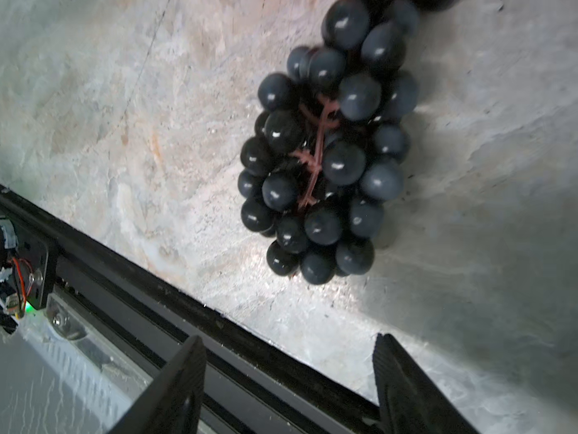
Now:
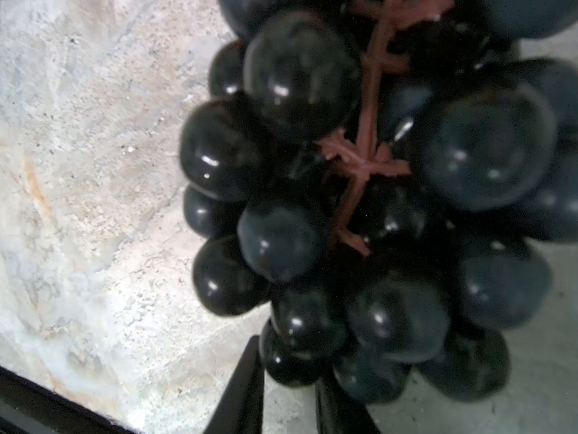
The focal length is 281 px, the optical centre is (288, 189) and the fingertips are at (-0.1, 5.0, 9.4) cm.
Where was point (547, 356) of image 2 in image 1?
[413, 262]
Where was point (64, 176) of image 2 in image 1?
[173, 143]
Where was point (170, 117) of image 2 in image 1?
[237, 115]
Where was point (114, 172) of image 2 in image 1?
[202, 143]
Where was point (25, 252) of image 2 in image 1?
[144, 185]
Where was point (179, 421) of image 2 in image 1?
[217, 291]
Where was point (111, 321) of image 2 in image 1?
[187, 229]
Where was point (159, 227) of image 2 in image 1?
[222, 176]
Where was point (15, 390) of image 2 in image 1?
[124, 268]
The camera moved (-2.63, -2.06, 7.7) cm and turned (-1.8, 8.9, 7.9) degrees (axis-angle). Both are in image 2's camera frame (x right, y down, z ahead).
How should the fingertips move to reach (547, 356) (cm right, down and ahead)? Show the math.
Match in image 1: (413, 262)
Lens distortion: small
Without the rotation = (413, 262) rotated by (1.8, -8.9, -7.9) degrees = (371, 235)
Parallax in x = 371 - 547 = -176 px
Pixels from centre = 371 - 288 = 83 px
Depth = (focal length * move right - pixels from centre * move ahead) / parallax = (281 * (-2.63) - 83 * 7.7) / (-176) = (-739.03 - 639.1) / (-176) = -1378.13 / (-176) = 7.8 cm
Right of the camera: about 7.2 cm
Down from the camera: about 4.4 cm
From the fingertips = (right, down, depth) - fingertips = (7.2, 4.4, 7.8) - (-0.1, 5.0, 9.4) = (7.3, -0.6, -1.6) cm
Between the fingers? no
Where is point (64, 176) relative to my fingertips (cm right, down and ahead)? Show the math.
Match in image 1: (173, 143)
Lens distortion: small
Without the rotation = (173, 143) rotated by (1.8, -8.9, -7.9) degrees = (111, 151)
Parallax in x = 111 - 64 = 47 px
Pixels from centre = 111 - 288 = -177 px
Depth = (focal length * move right - pixels from centre * move ahead) / parallax = (281 * (-2.63) - (-177) * 7.7) / 47 = (-739.03 - (-1362.9)) / 47 = 623.87 / 47 = 13.3 cm
Right of the camera = (x - centre x) * depth / focal length = (64 - 288) * 13.3 / 281 = -10.6 cm
Down from the camera = (y - centre y) * depth / focal length = (176 - 189) * 13.3 / 281 = -0.6 cm
From the fingertips = (right, down, depth) - fingertips = (-10.6, -0.6, 13.3) - (-0.1, 5.0, 9.4) = (-10.5, -5.6, 3.9) cm
Between the fingers? no
